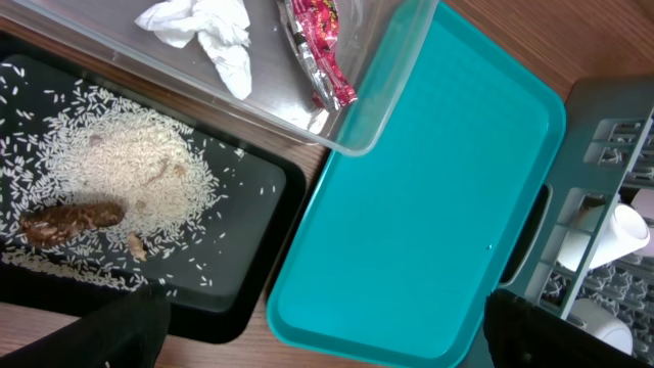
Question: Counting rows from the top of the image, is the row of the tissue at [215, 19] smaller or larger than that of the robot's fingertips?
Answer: Smaller

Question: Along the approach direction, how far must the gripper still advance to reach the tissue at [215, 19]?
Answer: Roughly 21.4cm

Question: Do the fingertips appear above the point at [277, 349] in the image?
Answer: Yes

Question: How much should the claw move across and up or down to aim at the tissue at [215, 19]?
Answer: 8.8cm to the left / 7.5cm up

